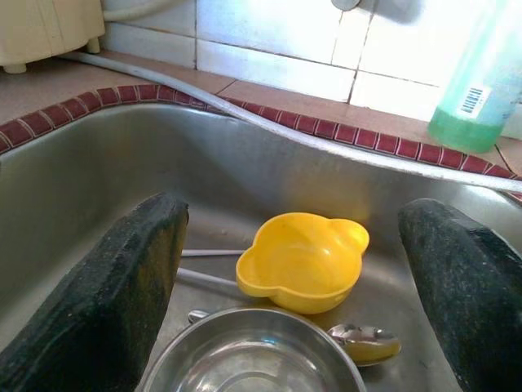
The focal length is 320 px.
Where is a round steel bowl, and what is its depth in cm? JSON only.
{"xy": [254, 359], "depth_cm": 28.4}
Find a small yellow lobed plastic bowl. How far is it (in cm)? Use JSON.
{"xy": [302, 261], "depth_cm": 34.1}
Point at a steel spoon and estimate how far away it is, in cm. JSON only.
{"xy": [364, 338], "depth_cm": 29.4}
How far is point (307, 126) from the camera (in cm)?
31.9
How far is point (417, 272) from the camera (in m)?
0.088
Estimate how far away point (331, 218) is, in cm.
35.1
